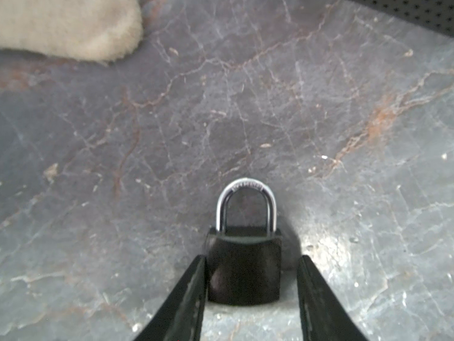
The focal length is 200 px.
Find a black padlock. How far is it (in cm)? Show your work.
Position in the image: (244, 250)
Edge pixels: (206, 241), (281, 241)
Size in the image = 281 - 206 = 75 px
Real size ≈ 3.2 cm
Distance from the camera = focal length * real size / size in the image = 200 * 3.2 / 75 = 8.5 cm
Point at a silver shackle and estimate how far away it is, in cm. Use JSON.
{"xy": [244, 182], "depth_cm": 9.5}
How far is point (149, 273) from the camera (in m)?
0.097
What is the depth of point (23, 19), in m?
0.082
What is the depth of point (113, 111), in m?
0.091
